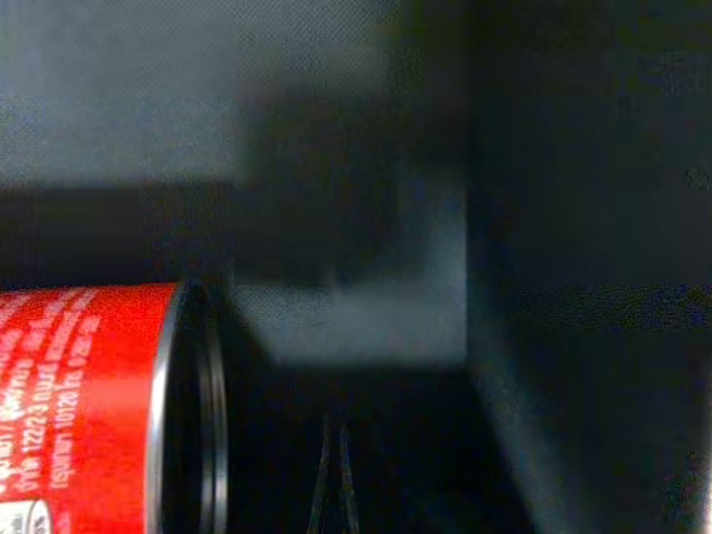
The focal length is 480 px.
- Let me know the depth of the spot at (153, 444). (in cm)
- 6.9 cm.
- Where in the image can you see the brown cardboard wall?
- I'd need a view that shows the brown cardboard wall, and this one doesn't.
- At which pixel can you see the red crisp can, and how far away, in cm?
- (18, 401), 6.9 cm
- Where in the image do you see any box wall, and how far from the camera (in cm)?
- (597, 223), 7.7 cm
